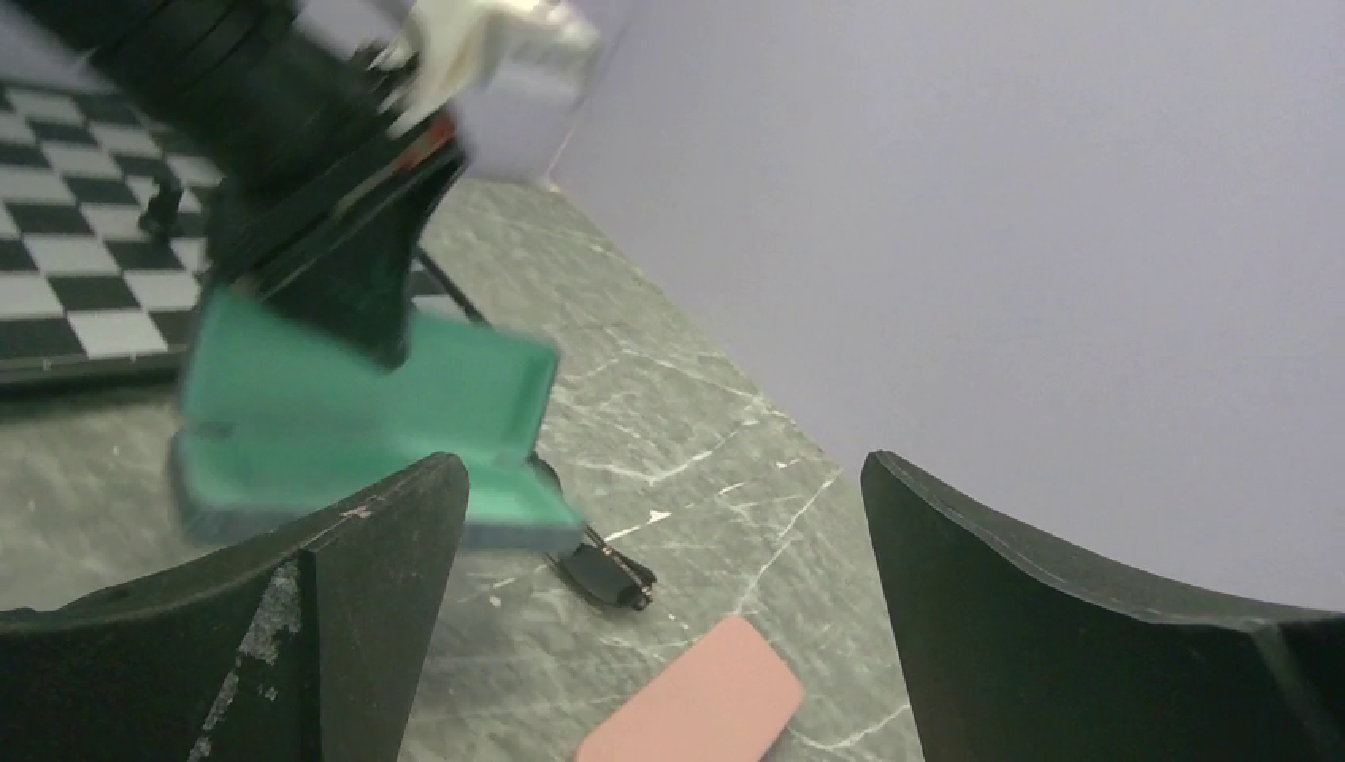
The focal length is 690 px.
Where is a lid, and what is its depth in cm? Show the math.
Location: (273, 373)
Opposite edges: (191, 352), (546, 402)
Apparent size = √((546 - 191)² + (402 - 352)²) = 359 px
True size ≈ 15.7 cm
Depth = focal length × true size / apparent size = 690 × 15.7 / 359 = 30.2 cm
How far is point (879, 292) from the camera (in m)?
0.710
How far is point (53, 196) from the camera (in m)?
0.430
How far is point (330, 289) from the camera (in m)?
0.276
